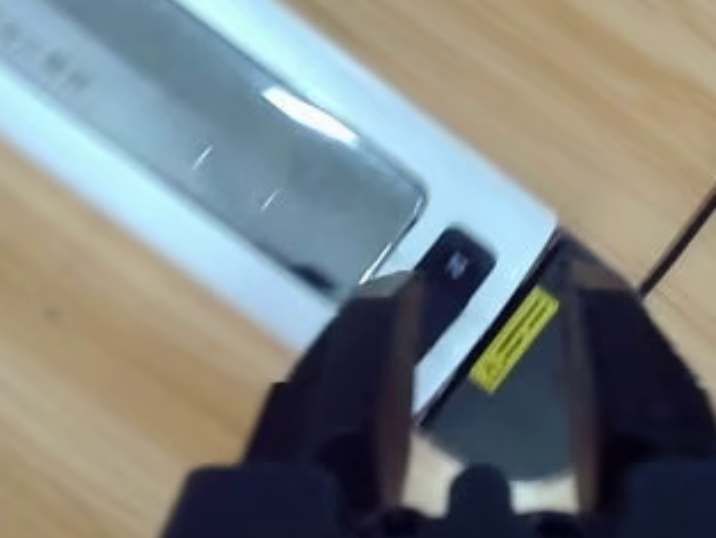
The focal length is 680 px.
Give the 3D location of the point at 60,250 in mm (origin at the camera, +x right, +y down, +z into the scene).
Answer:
(-182, -10, 466)

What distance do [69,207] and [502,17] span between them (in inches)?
11.68

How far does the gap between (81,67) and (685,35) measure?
36.0 centimetres

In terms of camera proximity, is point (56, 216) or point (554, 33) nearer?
point (554, 33)

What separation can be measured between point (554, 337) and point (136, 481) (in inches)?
12.18

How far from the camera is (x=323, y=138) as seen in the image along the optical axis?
8.88 inches

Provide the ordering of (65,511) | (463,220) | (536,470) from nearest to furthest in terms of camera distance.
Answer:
(463,220), (536,470), (65,511)

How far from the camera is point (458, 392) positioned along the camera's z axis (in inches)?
10.52

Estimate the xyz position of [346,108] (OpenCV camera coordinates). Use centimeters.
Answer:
(-0.3, -5.2, 23.0)

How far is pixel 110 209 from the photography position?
25.1cm

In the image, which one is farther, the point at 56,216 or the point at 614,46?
the point at 56,216

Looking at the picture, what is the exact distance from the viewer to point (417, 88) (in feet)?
1.447

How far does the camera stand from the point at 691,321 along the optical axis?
0.413 metres

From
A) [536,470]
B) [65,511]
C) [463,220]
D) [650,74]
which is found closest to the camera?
[463,220]

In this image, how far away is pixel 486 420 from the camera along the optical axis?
0.872ft

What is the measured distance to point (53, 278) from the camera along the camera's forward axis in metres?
0.467

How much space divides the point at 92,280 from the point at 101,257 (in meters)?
0.015

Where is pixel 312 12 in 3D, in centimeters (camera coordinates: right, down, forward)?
(-2.7, -16.1, 45.1)

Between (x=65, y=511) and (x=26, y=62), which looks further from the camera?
(x=65, y=511)

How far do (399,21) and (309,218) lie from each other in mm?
264

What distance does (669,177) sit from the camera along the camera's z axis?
41.8cm

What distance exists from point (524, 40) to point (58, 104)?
0.966 ft

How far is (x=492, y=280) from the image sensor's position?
0.705ft
